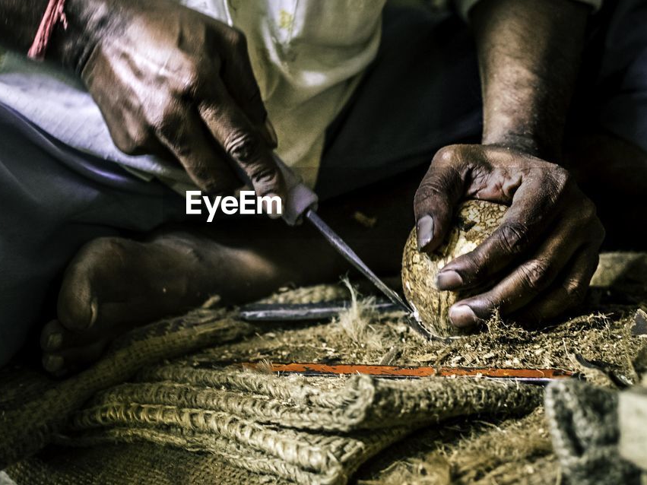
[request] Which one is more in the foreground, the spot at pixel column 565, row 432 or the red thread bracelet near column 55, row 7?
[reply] Measured from the camera, the closer of the spot at pixel column 565, row 432 and the red thread bracelet near column 55, row 7 is the spot at pixel column 565, row 432.
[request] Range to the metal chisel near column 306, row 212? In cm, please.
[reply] The estimated depth of the metal chisel near column 306, row 212 from the camera is 90.4cm.
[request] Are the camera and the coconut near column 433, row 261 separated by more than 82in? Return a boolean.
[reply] false
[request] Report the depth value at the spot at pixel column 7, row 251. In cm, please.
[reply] Measured from the camera, the spot at pixel column 7, row 251 is 85.6cm away.
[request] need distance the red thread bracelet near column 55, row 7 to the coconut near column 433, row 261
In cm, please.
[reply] The red thread bracelet near column 55, row 7 and the coconut near column 433, row 261 are 33.6cm apart.
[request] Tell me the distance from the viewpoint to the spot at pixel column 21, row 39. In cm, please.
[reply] The spot at pixel column 21, row 39 is at a depth of 89.3cm.
